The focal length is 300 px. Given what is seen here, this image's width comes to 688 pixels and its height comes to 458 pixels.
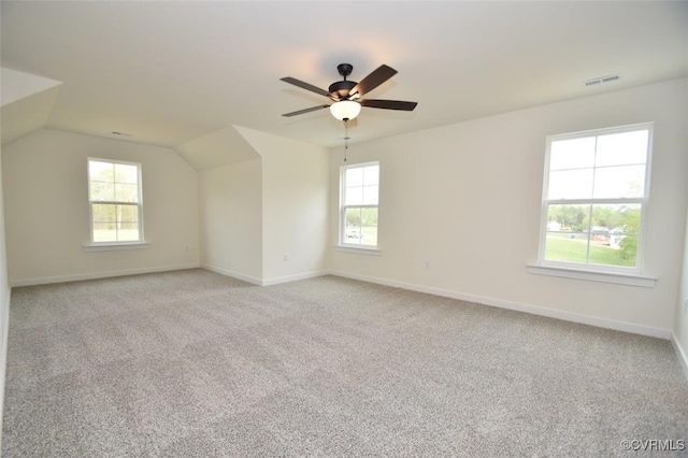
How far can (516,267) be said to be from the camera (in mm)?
3812

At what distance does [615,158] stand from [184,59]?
4451 millimetres

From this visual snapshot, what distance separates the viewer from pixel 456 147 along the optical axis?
4.25 m

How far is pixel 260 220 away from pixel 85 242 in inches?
127

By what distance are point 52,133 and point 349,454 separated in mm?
6479

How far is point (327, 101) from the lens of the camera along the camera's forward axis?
3.44 meters

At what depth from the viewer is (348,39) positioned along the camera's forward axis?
2.25m

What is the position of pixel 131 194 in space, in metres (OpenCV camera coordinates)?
(-4.13, -0.68, 5.74)

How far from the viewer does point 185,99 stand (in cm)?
345

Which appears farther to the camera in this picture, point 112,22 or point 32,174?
point 32,174

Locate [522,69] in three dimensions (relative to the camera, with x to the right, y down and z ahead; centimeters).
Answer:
(163, -145, 269)

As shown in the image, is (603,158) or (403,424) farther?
(603,158)

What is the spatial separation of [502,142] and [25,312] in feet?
20.6

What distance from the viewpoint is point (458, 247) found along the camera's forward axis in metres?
4.29

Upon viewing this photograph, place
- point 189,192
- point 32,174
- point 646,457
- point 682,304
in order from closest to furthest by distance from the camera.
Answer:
point 646,457
point 682,304
point 32,174
point 189,192

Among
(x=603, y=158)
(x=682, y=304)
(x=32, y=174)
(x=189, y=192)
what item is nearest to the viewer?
(x=682, y=304)

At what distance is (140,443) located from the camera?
1.59 metres

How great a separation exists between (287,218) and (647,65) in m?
4.77

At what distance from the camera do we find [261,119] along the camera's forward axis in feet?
13.8

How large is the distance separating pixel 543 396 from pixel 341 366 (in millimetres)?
1451

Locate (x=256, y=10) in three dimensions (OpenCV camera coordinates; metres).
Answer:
(-0.58, -1.44, 1.94)

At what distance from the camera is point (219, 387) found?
2.11 m

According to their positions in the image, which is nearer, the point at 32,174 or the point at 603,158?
the point at 603,158
